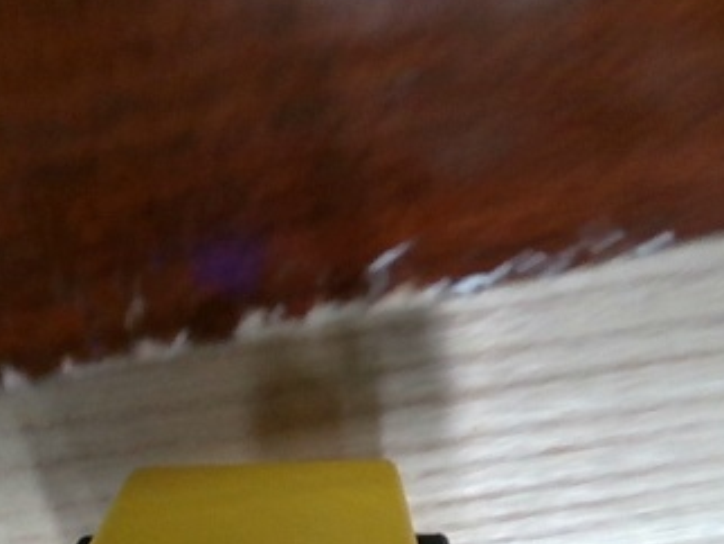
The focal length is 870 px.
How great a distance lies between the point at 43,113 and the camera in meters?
0.08

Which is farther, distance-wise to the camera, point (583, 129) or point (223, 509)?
point (223, 509)

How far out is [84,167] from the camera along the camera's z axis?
8.1 centimetres

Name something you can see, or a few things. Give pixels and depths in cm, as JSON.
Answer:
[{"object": "pale drawer floor", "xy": [675, 390], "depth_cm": 18.0}]

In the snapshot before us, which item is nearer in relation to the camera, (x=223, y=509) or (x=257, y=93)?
(x=257, y=93)

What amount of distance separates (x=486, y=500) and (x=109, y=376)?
8.0 cm

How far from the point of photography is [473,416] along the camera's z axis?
177 mm

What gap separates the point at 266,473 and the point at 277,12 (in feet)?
0.31

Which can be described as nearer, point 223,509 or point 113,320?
point 113,320

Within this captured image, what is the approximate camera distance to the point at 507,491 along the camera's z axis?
0.590 ft

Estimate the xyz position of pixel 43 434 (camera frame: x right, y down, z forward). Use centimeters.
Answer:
(-6.3, 3.2, 17.0)

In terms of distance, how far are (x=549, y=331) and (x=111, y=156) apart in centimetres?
11.5

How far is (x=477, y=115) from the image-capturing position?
0.270ft

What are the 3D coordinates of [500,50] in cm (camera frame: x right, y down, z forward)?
(1.3, -2.1, 8.2)

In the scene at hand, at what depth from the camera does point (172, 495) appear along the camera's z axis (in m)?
0.14

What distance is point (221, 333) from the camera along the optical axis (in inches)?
3.30

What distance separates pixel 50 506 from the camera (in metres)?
0.17

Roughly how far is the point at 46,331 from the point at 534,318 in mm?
113
